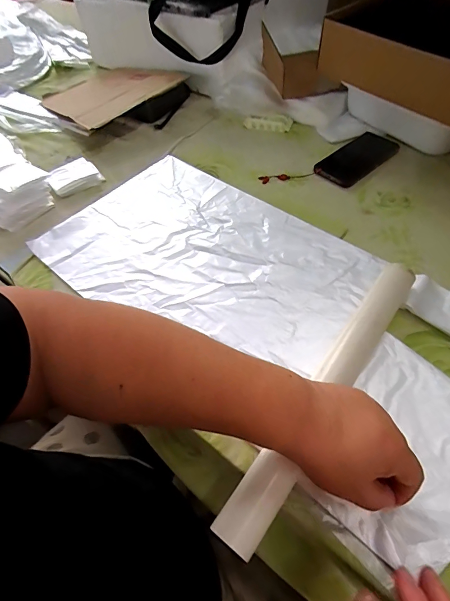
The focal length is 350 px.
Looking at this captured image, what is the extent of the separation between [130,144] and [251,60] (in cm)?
32.5

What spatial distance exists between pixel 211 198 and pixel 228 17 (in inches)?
15.60

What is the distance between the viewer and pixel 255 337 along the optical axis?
428 millimetres

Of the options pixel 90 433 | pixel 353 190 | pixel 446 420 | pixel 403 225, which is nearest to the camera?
pixel 446 420

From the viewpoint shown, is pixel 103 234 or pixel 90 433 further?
pixel 103 234

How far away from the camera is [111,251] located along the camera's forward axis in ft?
1.734

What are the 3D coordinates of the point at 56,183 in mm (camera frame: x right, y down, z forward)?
(-296, -205, 607)

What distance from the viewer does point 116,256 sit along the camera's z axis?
1.713ft

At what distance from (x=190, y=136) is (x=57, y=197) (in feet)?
0.955

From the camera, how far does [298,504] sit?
0.319 m

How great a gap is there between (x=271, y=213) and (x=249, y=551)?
0.447 metres

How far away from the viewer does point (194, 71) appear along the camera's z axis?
0.730 metres

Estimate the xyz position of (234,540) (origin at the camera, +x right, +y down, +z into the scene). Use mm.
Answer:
(8, 196, 283)

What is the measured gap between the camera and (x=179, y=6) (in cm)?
71.2

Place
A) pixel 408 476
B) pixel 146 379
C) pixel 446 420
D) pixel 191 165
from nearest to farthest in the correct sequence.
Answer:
pixel 146 379, pixel 408 476, pixel 446 420, pixel 191 165

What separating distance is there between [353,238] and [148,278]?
0.313 m

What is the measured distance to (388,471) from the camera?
267mm

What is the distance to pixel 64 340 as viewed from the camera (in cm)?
22.9

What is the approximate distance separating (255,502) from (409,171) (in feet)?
1.892

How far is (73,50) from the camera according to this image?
1.031m

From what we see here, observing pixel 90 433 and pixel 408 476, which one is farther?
pixel 90 433

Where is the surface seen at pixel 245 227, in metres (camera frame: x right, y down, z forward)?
(0.032, -0.116, 0.545)
